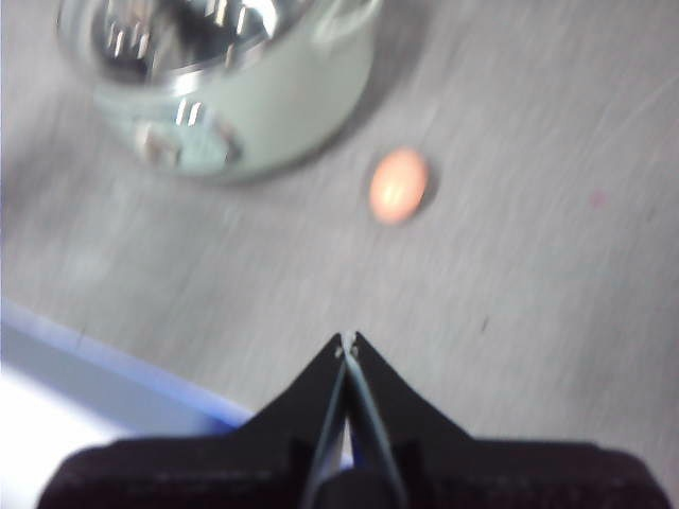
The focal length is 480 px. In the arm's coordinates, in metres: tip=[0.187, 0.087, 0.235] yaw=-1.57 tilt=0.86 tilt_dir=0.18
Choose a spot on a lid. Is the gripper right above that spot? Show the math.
Lid: pixel (125, 41)
Spot straight below the gripper: (410, 435)
Offset right in the picture ~ -0.236 m
Offset up in the picture ~ 0.333 m
Picture right, in the arm's axes = (cos(yaw), sin(yaw)) = (cos(-1.57), sin(-1.57)) = (0.001, -1.000)
Picture up, in the arm's axes = (-sin(yaw), cos(yaw)) = (1.000, 0.001)
Move = offset right * picture right + offset up * picture up = -0.236 * (0.001, -1.000) + 0.333 * (1.000, 0.001) = (0.333, 0.236) m
Goal = tip + move = (0.187, 0.087) + (0.333, 0.236) = (0.520, 0.323) m
Distance to move = sqrt(0.333**2 + 0.236**2) = 0.408 m
Lined up (within 0.02 m)? 0.408 >= 0.02, so no
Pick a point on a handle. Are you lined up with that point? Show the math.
Handle: pixel (335, 29)
Spot straight below the gripper: (410, 435)
Offset right in the picture ~ -0.030 m
Offset up in the picture ~ 0.260 m
Picture right, in the arm's axes = (cos(yaw), sin(yaw)) = (cos(-1.57), sin(-1.57)) = (0.001, -1.000)
Picture up, in the arm's axes = (-sin(yaw), cos(yaw)) = (1.000, 0.001)
Move = offset right * picture right + offset up * picture up = -0.030 * (0.001, -1.000) + 0.260 * (1.000, 0.001) = (0.260, 0.030) m
Goal = tip + move = (0.187, 0.087) + (0.260, 0.030) = (0.447, 0.117) m
Distance to move = sqrt(0.260**2 + 0.030**2) = 0.262 m
Lined up (within 0.02 m)? 0.262 >= 0.02, so no
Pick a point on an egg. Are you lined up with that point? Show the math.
Egg: pixel (401, 174)
Spot straight below the gripper: (410, 435)
Offset right in the picture ~ 0.006 m
Offset up in the picture ~ 0.188 m
Picture right, in the arm's axes = (cos(yaw), sin(yaw)) = (cos(-1.57), sin(-1.57)) = (0.001, -1.000)
Picture up, in the arm's axes = (-sin(yaw), cos(yaw)) = (1.000, 0.001)
Move = offset right * picture right + offset up * picture up = 0.006 * (0.001, -1.000) + 0.188 * (1.000, 0.001) = (0.188, -0.006) m
Goal = tip + move = (0.187, 0.087) + (0.188, -0.006) = (0.375, 0.081) m
Distance to move = sqrt(0.188**2 + (-0.006)**2) = 0.188 m
Lined up (within 0.02 m)? 0.188 >= 0.02, so no
